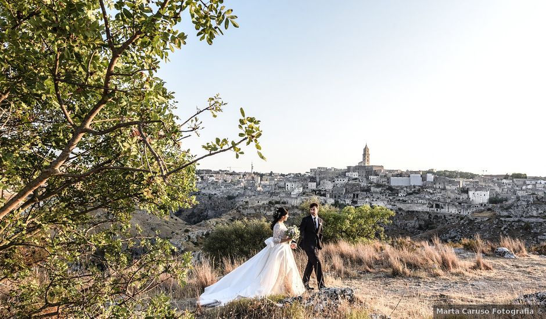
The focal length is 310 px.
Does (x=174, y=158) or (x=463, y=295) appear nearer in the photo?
(x=174, y=158)

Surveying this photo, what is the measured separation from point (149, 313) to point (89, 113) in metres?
1.64

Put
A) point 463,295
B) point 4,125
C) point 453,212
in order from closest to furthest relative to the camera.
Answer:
point 4,125
point 463,295
point 453,212

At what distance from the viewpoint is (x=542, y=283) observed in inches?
298

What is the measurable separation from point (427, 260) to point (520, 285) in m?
2.32

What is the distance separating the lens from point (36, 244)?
285cm

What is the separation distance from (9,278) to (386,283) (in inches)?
293

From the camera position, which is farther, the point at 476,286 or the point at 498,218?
the point at 498,218

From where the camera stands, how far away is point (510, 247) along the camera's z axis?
41.5ft

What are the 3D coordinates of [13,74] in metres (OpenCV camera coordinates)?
(-1.93, -0.63, 2.31)

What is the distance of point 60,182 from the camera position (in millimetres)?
2887

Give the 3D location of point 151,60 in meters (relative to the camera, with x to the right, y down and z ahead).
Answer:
(-0.94, -0.77, 2.40)

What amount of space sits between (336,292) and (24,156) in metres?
4.67

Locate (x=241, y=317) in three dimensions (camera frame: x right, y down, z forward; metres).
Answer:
(-0.48, 2.44, 4.79)

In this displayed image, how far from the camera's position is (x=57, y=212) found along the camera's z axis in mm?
3045

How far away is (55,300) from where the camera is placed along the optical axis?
10.1 ft

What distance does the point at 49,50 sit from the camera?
2.22 metres

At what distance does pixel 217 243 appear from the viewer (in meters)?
17.8

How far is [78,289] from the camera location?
325 centimetres

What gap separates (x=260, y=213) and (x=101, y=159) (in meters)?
60.6

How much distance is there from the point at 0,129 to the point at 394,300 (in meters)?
6.68

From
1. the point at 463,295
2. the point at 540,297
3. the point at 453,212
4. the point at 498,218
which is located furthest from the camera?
the point at 453,212
